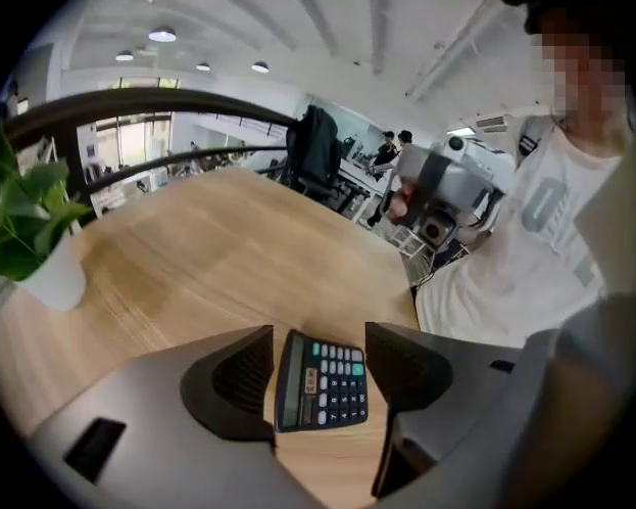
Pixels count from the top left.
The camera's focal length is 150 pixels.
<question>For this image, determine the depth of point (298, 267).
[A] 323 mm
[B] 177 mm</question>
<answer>[A]</answer>
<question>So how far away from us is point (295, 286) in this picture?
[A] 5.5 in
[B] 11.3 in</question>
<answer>[B]</answer>
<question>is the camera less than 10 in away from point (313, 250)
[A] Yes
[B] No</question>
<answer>[B]</answer>
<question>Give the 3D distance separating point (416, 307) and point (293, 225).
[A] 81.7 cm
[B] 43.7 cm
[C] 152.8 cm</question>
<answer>[B]</answer>
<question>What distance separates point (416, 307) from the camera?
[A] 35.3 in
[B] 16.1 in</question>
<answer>[B]</answer>
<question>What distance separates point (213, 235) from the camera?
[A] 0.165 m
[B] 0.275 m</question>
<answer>[B]</answer>
